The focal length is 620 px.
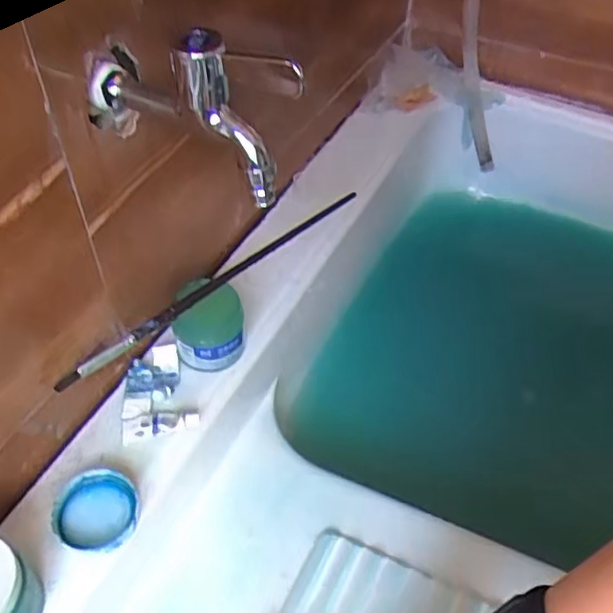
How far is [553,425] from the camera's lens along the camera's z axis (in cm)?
91.6

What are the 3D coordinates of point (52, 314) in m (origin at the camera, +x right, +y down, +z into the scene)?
(-0.162, 0.005, 0.398)

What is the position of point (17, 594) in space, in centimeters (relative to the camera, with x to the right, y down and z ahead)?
(-16.6, 16.6, 35.8)

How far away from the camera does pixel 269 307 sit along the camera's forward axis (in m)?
0.568

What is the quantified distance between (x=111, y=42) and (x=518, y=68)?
0.630 metres

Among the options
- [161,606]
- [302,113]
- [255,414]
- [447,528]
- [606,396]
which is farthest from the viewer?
[606,396]

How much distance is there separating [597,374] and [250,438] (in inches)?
23.18

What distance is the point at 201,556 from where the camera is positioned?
18.61 inches

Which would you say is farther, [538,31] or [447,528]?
[538,31]

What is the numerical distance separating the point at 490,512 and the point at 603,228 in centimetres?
44.5

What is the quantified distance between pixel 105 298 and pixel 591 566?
349 mm

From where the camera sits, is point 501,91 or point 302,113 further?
point 501,91

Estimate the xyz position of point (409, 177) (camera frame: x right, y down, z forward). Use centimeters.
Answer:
(13.7, -17.1, 82.5)

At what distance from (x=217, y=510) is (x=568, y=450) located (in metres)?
0.633

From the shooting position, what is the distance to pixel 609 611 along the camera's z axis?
278mm

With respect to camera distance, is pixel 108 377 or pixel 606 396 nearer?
pixel 108 377

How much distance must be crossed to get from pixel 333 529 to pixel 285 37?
74.6 cm

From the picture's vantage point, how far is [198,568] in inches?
18.42

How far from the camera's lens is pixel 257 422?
54.7 cm

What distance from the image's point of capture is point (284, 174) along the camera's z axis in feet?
2.588

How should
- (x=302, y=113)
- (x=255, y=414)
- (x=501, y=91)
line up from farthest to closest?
(x=501, y=91), (x=302, y=113), (x=255, y=414)

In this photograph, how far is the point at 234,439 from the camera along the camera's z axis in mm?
525

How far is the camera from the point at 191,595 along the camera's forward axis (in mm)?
456
